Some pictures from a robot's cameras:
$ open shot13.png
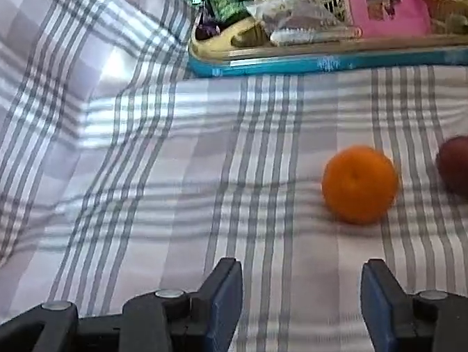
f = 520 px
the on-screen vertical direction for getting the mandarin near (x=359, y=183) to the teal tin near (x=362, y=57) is up
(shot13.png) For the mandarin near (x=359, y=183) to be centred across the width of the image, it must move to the left.
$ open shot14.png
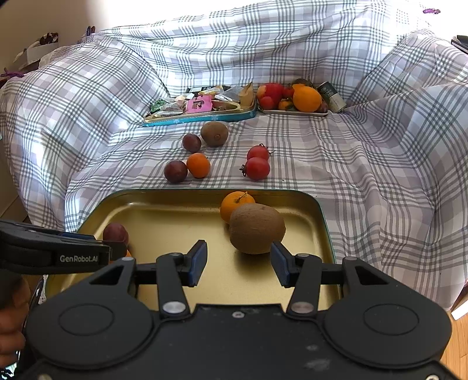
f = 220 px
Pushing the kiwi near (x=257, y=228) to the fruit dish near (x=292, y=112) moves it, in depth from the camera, farther
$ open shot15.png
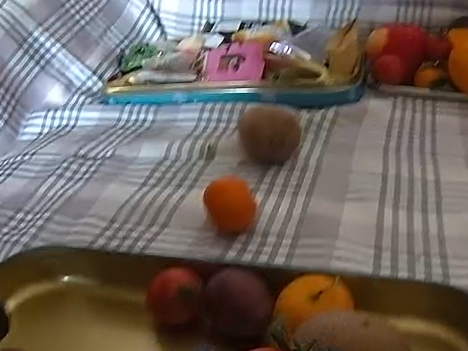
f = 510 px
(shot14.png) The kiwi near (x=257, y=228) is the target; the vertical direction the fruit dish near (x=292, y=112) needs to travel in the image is down.
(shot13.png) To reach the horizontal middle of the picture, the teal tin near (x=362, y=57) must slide left.
